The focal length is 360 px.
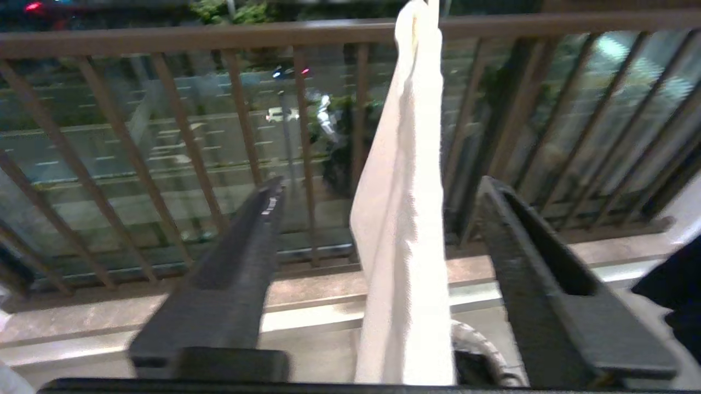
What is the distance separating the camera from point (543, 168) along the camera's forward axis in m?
1.075

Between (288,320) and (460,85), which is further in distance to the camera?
(288,320)

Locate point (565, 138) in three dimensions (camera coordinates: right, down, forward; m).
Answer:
(0.608, -0.182, 0.999)

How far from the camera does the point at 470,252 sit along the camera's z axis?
4.138 feet

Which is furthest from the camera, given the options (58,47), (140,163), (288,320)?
(288,320)

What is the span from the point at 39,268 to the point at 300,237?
75.4 centimetres

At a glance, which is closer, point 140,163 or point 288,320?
point 140,163

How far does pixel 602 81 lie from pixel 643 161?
0.420 meters

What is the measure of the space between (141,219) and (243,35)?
63.6 cm

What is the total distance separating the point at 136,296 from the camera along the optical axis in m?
1.122

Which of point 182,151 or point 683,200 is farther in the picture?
point 683,200

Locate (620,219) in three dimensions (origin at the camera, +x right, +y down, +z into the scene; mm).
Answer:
(1021, 65, 1330)

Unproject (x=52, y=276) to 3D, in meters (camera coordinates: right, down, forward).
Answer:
(-0.882, 0.220, 1.038)

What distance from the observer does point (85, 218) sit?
3.138 ft

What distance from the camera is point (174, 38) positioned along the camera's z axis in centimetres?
62.2

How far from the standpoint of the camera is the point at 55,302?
1.078 m

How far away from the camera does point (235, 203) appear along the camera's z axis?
100.3cm

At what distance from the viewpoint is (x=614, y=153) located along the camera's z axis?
1063 millimetres

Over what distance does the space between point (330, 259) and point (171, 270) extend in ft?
1.688

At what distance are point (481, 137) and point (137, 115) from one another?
0.854m

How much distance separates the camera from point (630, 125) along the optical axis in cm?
100.1

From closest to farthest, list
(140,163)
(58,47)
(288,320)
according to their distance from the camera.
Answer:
(58,47)
(140,163)
(288,320)

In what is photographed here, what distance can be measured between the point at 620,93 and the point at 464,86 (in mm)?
441
